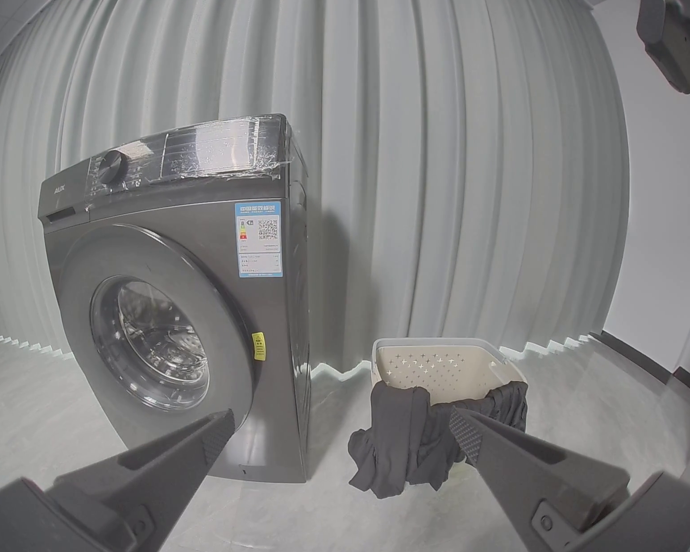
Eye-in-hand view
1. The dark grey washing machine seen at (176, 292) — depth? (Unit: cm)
30.3
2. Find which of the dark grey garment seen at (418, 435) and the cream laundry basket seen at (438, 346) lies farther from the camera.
cream laundry basket
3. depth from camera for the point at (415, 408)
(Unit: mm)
404
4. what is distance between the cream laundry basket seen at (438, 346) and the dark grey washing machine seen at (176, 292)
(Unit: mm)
687
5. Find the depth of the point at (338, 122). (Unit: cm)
78.5
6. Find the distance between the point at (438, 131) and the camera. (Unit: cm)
83.6
